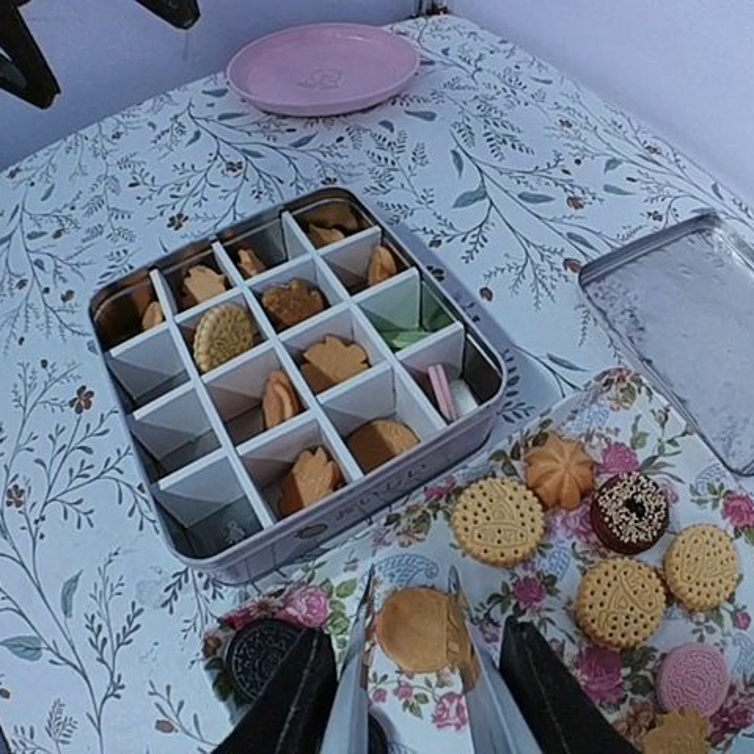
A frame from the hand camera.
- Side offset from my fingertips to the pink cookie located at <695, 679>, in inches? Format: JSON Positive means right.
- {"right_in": 5.8}
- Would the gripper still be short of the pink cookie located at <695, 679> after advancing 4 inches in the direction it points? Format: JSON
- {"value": false}
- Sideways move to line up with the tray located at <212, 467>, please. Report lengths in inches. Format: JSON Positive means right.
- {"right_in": -3.7}
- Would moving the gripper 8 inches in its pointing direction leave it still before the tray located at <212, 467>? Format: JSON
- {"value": false}
